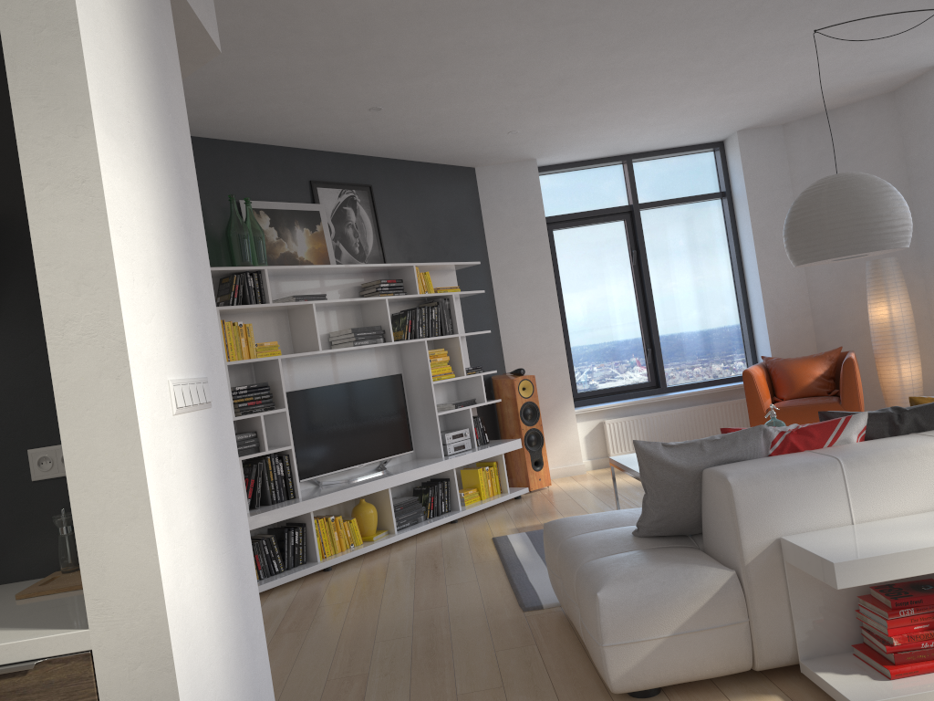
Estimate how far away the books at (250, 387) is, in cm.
530.0
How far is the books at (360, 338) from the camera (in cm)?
609.4
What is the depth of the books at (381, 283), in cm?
633.5
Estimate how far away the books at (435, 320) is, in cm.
674.3
